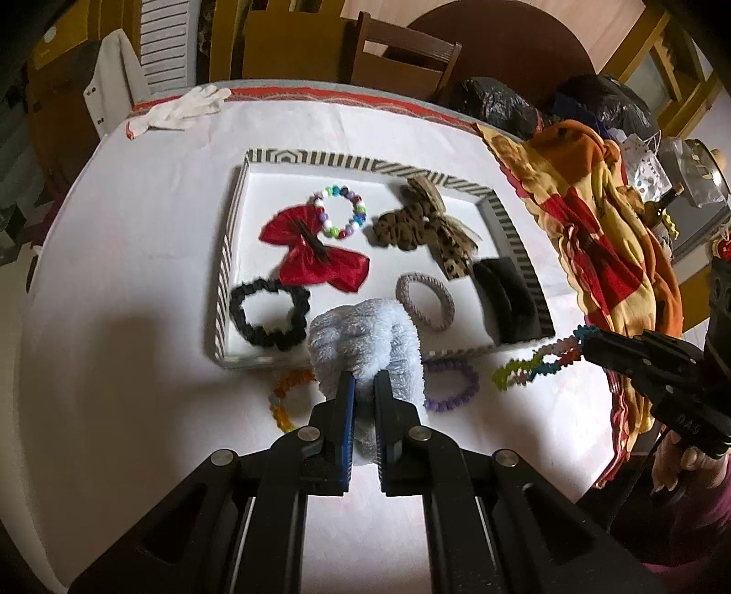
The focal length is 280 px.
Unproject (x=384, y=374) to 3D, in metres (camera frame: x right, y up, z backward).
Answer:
(0.008, -0.029, -0.116)

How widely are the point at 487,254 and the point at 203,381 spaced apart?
1.114ft

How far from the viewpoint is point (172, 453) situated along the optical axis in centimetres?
15.0

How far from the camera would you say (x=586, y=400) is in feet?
0.958

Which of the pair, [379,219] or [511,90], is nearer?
[379,219]

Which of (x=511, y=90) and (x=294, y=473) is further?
(x=511, y=90)

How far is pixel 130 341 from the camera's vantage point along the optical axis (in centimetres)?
17.2

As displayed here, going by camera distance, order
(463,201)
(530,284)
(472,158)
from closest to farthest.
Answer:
(530,284)
(463,201)
(472,158)

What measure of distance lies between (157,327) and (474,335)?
0.296 metres

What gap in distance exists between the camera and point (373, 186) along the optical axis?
0.321 metres

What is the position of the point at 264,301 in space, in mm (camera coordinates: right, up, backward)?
(-84, 4, -221)

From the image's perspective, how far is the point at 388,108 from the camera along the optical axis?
1.498ft

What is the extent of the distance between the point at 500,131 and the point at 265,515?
0.887 meters

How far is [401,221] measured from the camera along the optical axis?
0.275 meters

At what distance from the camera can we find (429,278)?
277 millimetres

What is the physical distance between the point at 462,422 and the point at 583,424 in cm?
22.0

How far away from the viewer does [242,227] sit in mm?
245

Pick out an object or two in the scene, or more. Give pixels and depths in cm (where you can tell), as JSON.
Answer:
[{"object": "fluffy pale-blue scrunchie", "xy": [366, 338], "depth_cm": 12.2}, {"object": "white desk", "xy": [137, 366], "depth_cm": 16.6}, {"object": "multicoloured zigzag bracelet", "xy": [544, 361]}]
